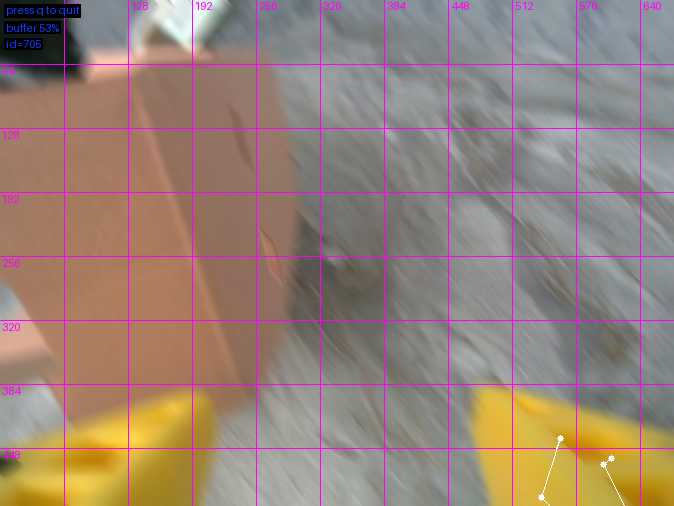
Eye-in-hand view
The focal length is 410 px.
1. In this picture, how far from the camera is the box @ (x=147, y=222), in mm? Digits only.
104
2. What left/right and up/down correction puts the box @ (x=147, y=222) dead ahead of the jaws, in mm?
50 to the left / 35 up
